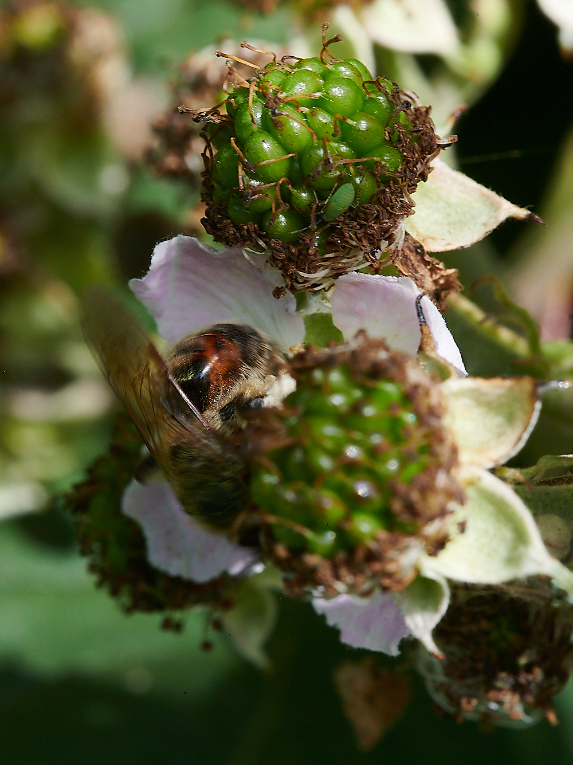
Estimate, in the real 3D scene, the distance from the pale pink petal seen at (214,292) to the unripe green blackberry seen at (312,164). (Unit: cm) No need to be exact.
Approx. 1cm
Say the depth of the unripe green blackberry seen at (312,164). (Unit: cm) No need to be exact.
Approx. 7cm
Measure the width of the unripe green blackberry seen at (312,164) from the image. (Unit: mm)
Approx. 12mm
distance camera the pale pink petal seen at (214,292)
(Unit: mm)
Approx. 73mm
